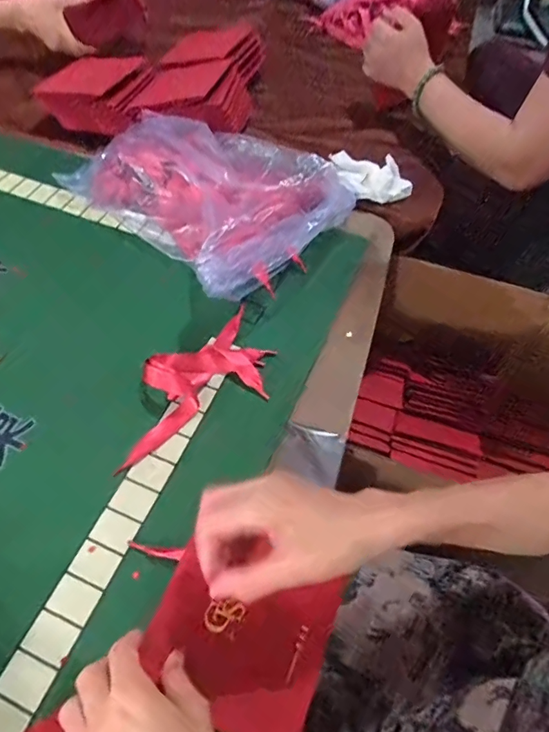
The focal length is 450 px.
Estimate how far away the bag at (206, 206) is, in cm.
61.2
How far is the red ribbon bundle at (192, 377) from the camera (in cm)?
48.8
